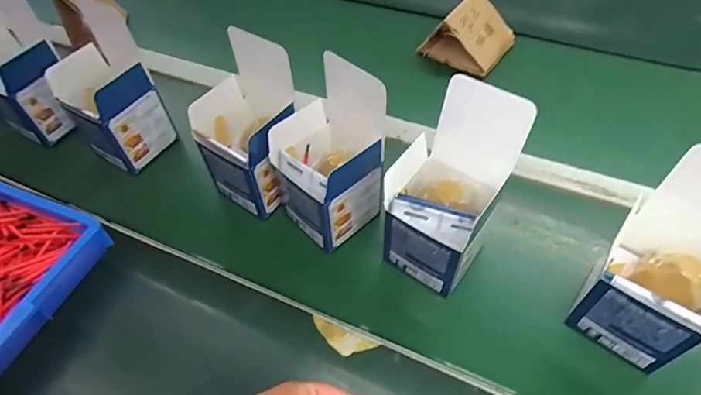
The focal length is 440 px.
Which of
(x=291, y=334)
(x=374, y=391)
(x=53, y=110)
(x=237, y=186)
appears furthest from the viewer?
(x=53, y=110)

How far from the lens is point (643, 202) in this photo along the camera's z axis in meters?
0.387

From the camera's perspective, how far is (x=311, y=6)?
0.749 meters

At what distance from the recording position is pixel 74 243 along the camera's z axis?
0.447m

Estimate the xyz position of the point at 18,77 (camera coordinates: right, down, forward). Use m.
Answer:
(-0.395, -0.143, 0.526)

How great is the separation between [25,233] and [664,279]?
0.607 metres

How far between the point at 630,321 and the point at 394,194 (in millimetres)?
226

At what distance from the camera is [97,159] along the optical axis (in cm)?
54.6

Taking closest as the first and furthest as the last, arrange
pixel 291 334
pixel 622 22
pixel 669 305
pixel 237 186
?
pixel 669 305, pixel 291 334, pixel 237 186, pixel 622 22

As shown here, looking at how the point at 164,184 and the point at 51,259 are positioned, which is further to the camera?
the point at 164,184

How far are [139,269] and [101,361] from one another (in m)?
0.093

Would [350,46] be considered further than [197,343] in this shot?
Yes

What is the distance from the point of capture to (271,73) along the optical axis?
460 mm

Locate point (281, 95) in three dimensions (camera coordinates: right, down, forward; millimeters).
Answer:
(-74, -108, 470)

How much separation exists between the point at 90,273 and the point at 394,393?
32.7 cm

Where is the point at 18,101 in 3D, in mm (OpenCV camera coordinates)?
(-398, -115, 530)

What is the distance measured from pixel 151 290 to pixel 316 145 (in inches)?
9.03

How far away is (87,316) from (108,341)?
0.034 m

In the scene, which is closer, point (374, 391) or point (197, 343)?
point (374, 391)

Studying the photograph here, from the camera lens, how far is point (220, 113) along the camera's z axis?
0.489m

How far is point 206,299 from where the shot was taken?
460 millimetres

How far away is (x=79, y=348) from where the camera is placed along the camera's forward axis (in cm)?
42.9

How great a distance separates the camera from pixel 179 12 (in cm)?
93.9
